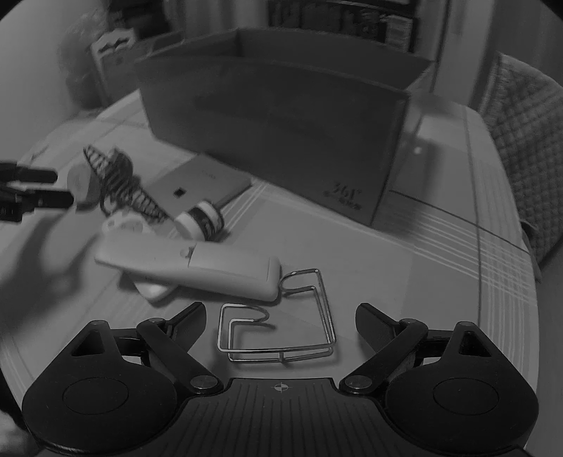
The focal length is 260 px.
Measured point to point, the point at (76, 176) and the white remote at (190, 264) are 212 millimetres apart.
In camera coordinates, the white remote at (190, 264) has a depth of 175 millimetres.
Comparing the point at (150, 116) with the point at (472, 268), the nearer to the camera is the point at (472, 268).
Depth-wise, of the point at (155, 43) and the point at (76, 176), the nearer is the point at (76, 176).
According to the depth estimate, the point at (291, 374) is 156 millimetres from the camera.
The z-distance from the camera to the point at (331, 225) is 235 millimetres.
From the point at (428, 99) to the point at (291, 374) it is 614 millimetres.
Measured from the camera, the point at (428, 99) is 467 millimetres away.
